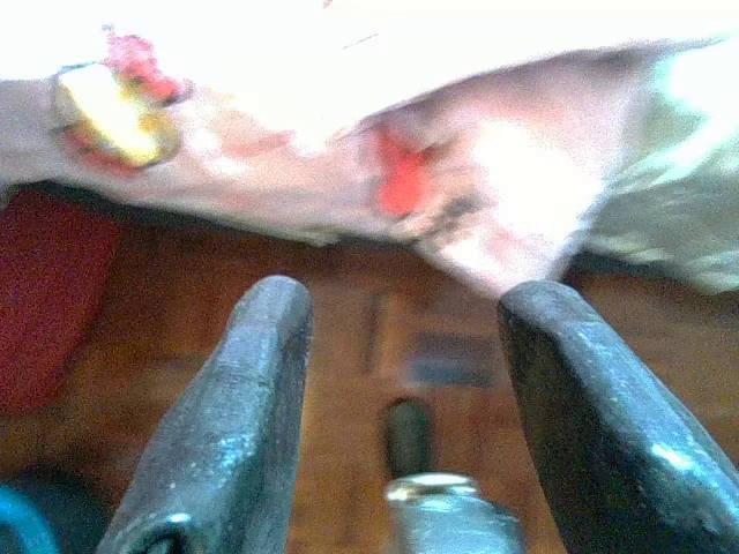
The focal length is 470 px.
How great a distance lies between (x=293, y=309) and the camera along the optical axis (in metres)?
0.086

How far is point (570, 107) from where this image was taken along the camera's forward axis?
255 millimetres

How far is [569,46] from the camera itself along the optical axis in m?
0.222

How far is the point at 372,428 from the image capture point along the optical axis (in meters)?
0.692

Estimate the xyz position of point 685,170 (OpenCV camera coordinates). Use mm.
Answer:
(218, -75, 319)

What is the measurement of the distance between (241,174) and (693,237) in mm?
369

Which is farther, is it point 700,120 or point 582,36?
point 700,120

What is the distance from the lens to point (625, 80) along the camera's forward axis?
0.832 ft

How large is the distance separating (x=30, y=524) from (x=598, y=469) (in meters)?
0.766

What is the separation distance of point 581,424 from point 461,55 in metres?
0.204

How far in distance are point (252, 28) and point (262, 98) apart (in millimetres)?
39

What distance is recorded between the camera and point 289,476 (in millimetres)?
74

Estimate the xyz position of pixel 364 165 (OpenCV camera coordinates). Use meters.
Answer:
(-0.005, -0.068, 0.284)

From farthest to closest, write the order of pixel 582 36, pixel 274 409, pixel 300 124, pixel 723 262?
1. pixel 723 262
2. pixel 300 124
3. pixel 582 36
4. pixel 274 409

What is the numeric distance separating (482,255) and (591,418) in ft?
0.789

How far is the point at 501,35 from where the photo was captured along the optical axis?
0.726 ft

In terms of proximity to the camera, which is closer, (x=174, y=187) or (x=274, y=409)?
(x=274, y=409)

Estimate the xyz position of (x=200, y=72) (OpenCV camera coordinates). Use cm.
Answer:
(-10.5, -12.5, 28.1)

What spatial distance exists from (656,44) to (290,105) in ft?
0.654

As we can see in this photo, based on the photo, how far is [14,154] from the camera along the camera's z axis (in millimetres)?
341

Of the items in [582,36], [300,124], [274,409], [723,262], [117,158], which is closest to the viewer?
[274,409]

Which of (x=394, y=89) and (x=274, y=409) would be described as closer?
(x=274, y=409)

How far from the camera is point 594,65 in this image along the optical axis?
0.805 feet
